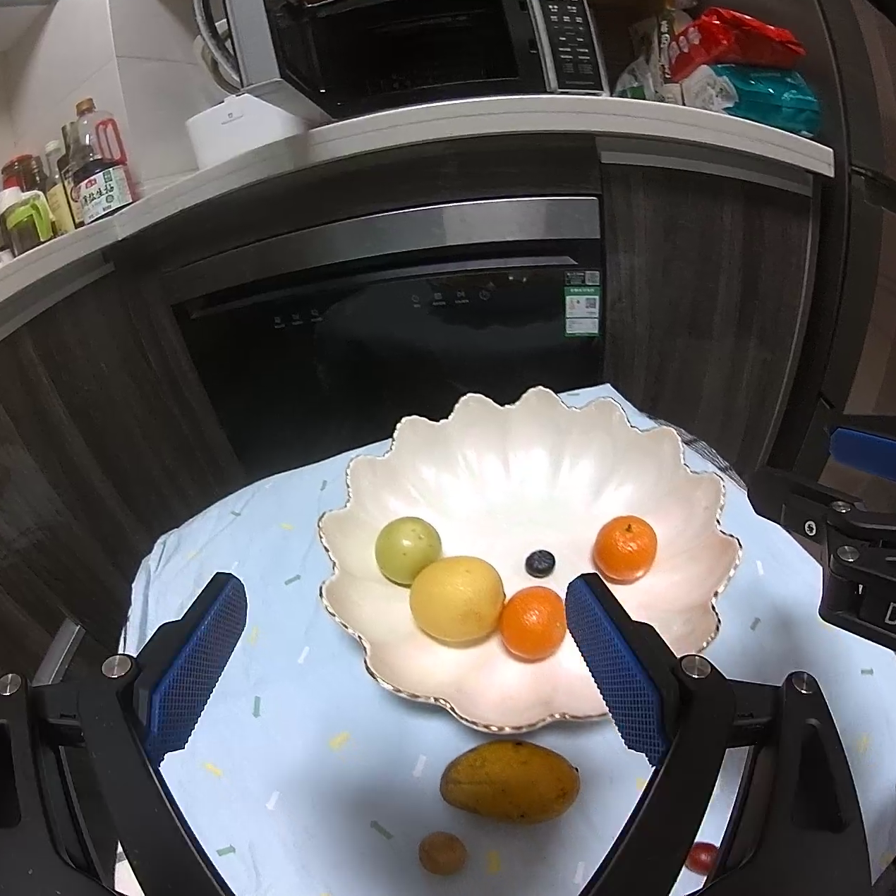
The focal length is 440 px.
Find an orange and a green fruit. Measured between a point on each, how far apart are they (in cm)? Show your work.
Orange: pixel (533, 623), depth ≈ 23.5 cm
Green fruit: pixel (408, 549), depth ≈ 29.1 cm
Gap across the image ≈ 8.1 cm
Depth gap = 29.1 - 23.5 = 5.6 cm
Straight-line distance = √(gap across the image² + depth gap²) = √(8.1² + 5.6²) = 9.8 cm
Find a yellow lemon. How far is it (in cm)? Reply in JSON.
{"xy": [457, 600], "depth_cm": 24.6}
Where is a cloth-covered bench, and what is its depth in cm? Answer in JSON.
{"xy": [284, 692], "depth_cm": 26.4}
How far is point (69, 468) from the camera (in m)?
0.421
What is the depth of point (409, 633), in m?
0.272
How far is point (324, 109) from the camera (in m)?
0.427
